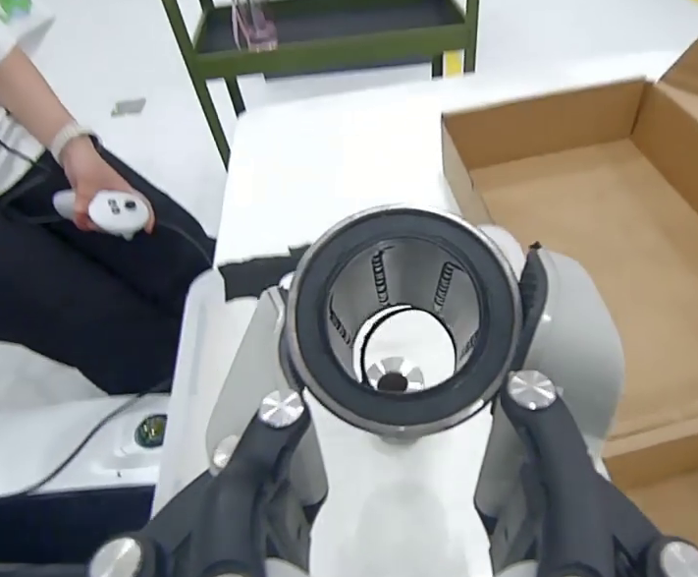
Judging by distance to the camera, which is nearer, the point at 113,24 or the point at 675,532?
the point at 675,532

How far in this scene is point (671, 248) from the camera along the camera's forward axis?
1.155ft

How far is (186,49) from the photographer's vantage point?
42.30 inches

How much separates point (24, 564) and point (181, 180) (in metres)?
1.207

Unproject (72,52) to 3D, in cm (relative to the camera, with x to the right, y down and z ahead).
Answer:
(-136.3, -115.6, 244.9)

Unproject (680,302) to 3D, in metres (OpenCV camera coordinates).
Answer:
(0.248, 0.011, 0.320)

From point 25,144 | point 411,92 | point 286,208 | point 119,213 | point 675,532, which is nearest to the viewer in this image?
point 675,532

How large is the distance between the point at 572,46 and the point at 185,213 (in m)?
1.854

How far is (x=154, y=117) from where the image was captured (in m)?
1.915

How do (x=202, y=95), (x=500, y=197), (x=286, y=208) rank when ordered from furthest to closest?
(x=202, y=95) > (x=286, y=208) > (x=500, y=197)

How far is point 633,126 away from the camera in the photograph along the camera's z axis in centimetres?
44.1

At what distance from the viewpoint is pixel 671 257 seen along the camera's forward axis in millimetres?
347

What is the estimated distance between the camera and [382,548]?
26.7 cm

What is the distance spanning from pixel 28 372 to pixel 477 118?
1.151 meters

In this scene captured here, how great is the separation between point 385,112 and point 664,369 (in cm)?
42.3

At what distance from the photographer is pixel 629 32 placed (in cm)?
186.6

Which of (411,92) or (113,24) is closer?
(411,92)

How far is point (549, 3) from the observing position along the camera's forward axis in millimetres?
2166

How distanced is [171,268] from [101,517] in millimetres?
326

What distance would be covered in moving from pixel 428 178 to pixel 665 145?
231 millimetres

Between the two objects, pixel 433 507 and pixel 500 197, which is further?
pixel 500 197

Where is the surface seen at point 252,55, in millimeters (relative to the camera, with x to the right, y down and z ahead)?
(-222, -524, 1089)

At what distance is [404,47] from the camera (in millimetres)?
1076
